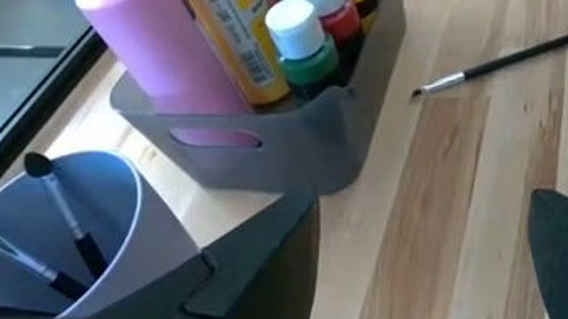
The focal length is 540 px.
1. What's the distance to the point at 405,32 from the camera position? No need to be exact. Write numbers in words.
forty centimetres
2. how far is the point at 4,296 from the point at 405,32 in real life
No need to be exact. Write numbers in words.
thirty centimetres
3. how far away is the point at 518,87 from the point at 463,164
No need to be exact. Write numbers in words.
seven centimetres
4. What's the distance from my viewpoint to the point at 4,296? No need to be exact. Write numbers in words.
twenty-two centimetres
5. between the point at 4,131 and the point at 463,164 which is further from camera
the point at 4,131
6. What's the depth to the point at 81,111? No need to be exact. Write numbers in words.
forty-nine centimetres
